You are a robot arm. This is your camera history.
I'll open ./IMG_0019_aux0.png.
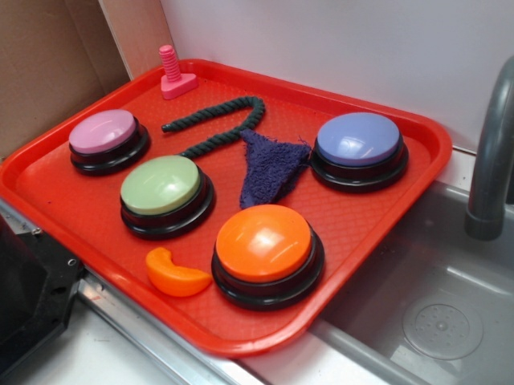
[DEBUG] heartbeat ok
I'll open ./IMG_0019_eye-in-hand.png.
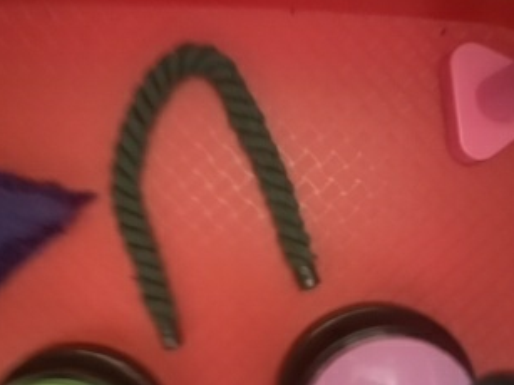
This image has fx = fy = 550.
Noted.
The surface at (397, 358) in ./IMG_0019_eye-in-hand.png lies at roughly 20 cm from the camera.
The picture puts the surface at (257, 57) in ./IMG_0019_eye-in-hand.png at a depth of 25 cm.
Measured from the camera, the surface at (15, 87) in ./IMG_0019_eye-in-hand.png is 24 cm away.
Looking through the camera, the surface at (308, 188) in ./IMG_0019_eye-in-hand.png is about 24 cm away.
